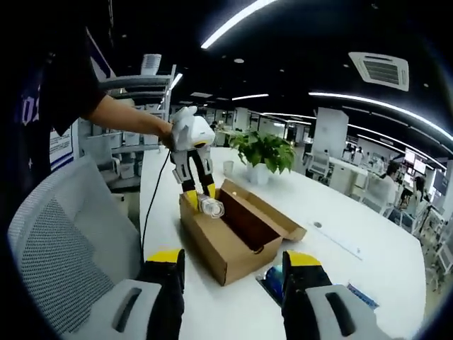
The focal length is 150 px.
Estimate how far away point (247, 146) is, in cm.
80.1
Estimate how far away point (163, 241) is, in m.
0.360
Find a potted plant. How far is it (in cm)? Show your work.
Location: (267, 154)
Edges: (254, 131), (274, 171)
Apparent size = √((274 − 254)² + (171 − 131)²) = 45 px
True size ≈ 24.0 cm
Distance from the camera = focal length × true size ÷ apparent size = 150 × 24.0 ÷ 45 = 80.0 cm
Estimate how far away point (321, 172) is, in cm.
299.2
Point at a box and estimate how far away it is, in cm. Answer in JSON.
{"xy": [236, 244], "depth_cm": 39.8}
